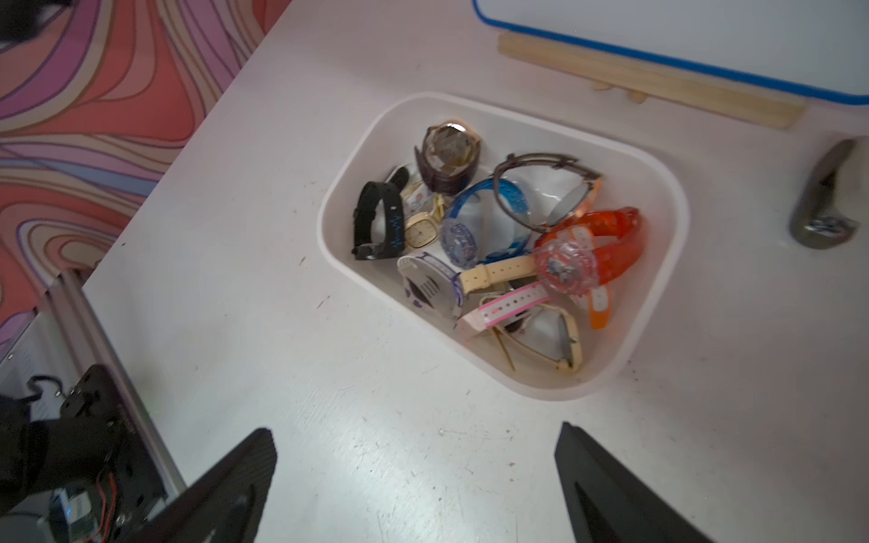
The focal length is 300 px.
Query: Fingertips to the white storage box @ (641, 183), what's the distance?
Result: 21.0 centimeters
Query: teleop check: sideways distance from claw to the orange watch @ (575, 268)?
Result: right: 9.9 centimeters
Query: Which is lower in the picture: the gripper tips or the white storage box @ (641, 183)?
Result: the gripper tips
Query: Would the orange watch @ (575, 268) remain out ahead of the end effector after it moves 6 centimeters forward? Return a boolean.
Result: true
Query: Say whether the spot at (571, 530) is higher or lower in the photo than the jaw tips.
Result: lower
